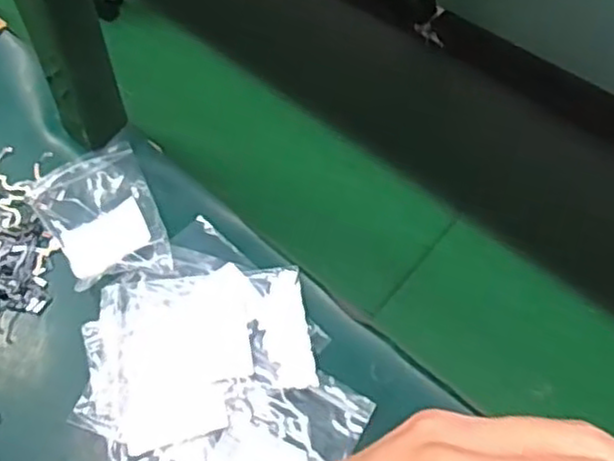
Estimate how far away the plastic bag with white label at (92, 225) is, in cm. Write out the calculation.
Opposite edges: (110, 145), (164, 272)
True size ~ 11.5 cm
Size in pixels = sqrt((164 - 110)**2 + (272 - 145)**2) = 138 px
Focal length ~ 700 px
Distance = focal length * true size / size in pixels = 700 * 11.5 / 138 = 58.3 cm
